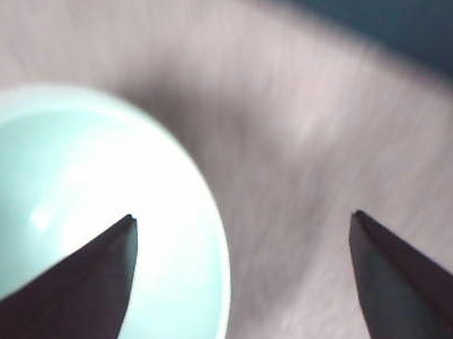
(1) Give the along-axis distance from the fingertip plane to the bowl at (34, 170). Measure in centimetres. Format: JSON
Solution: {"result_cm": 8.1}
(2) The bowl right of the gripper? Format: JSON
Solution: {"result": false}
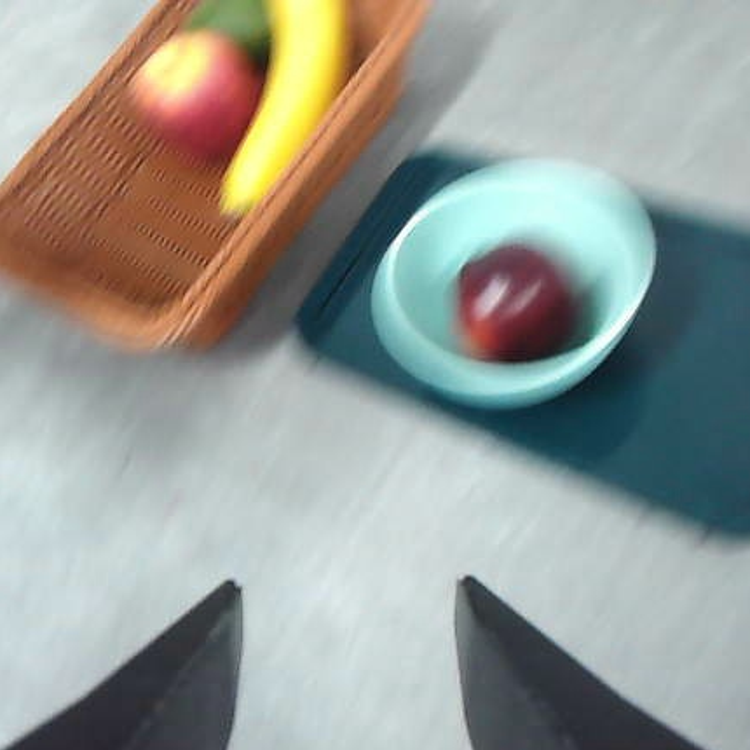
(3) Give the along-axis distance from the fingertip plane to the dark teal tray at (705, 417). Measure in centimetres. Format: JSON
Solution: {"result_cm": 23.2}
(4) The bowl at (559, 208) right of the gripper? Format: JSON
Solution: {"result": true}
